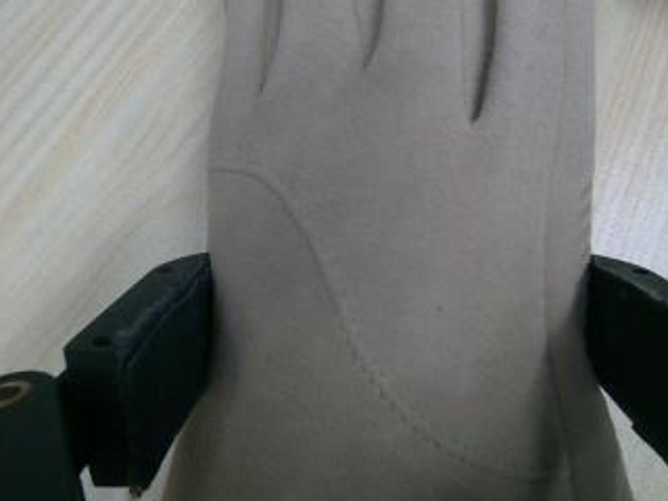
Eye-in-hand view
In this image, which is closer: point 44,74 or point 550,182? point 550,182
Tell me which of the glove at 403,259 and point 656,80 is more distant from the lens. point 656,80
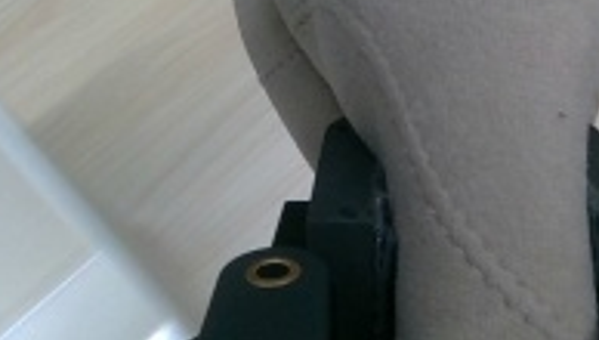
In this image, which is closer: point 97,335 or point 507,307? point 507,307
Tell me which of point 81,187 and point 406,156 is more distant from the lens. point 81,187
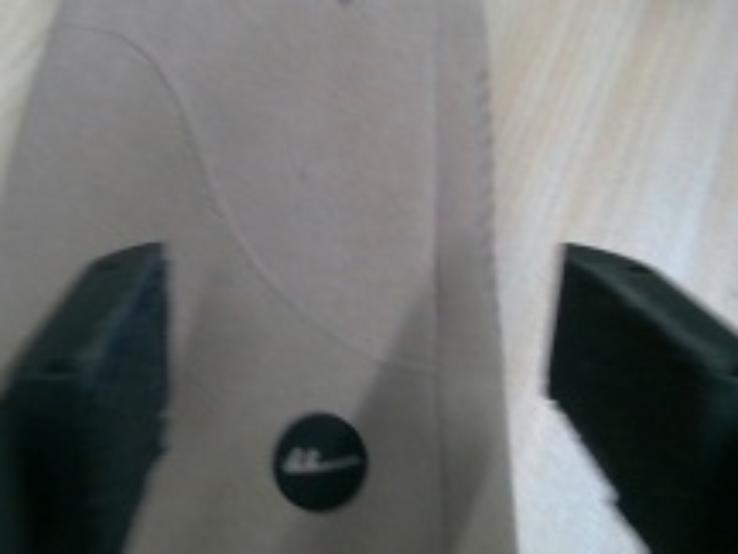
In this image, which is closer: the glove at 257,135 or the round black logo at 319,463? round black logo
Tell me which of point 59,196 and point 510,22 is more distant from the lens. point 510,22
